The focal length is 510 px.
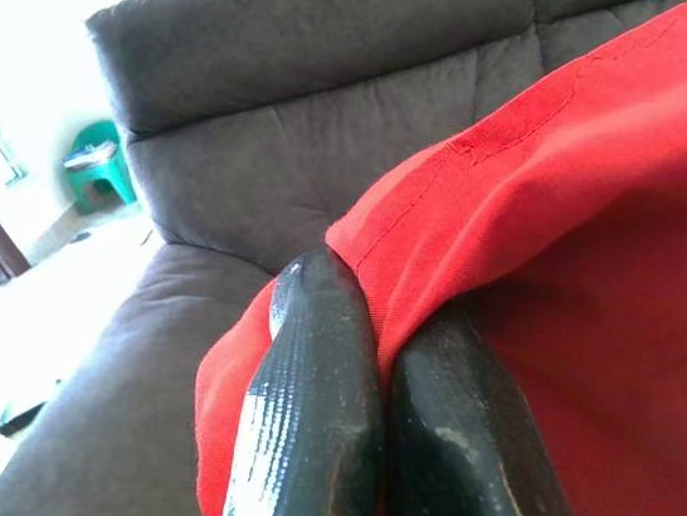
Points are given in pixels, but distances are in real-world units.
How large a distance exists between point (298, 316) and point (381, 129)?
27.74 inches

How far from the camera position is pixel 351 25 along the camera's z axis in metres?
0.693

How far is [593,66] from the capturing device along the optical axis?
8.5cm

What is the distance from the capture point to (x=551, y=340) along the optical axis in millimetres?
88

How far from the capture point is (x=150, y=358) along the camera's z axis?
567 millimetres

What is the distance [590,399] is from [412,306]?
0.149ft

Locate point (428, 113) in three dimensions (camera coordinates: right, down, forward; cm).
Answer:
(12.3, -21.0, 73.8)

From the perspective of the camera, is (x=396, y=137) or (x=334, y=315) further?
(x=396, y=137)

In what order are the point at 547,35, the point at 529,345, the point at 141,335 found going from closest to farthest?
the point at 529,345, the point at 141,335, the point at 547,35

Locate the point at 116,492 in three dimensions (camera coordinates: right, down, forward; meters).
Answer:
(-0.200, 0.207, 0.451)

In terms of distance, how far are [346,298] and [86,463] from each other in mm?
501

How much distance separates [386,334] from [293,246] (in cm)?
70.7

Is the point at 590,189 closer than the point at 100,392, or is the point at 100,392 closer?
the point at 590,189

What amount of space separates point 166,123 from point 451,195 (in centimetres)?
77.5

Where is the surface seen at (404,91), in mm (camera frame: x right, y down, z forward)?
(88, -244, 738)

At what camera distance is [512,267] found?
0.220ft

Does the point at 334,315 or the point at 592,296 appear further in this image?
the point at 592,296

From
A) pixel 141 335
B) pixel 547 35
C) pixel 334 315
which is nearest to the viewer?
pixel 334 315

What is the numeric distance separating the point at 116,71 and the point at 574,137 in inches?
31.58

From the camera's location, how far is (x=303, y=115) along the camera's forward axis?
0.747m

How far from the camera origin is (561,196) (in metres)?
0.065

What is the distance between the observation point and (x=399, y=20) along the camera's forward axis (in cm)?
69.4

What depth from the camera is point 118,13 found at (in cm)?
70.9
